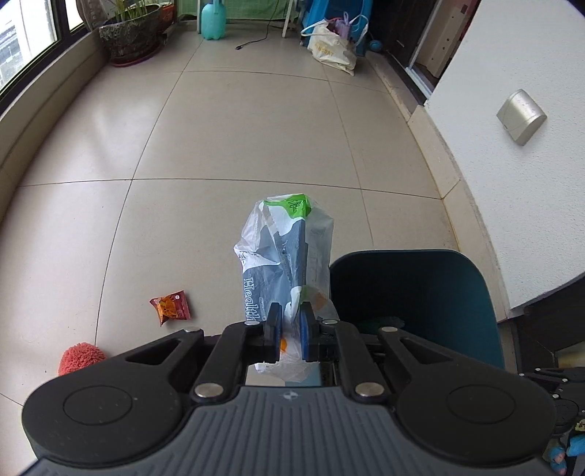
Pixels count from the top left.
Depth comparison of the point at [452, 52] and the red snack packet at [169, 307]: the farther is the point at [452, 52].
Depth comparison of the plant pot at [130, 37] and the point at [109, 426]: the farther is the plant pot at [130, 37].
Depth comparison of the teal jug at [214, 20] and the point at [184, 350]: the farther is the teal jug at [214, 20].
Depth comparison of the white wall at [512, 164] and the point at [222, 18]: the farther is the point at [222, 18].
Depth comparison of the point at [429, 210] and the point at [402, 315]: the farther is the point at [429, 210].
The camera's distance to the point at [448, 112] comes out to 70.7 cm.
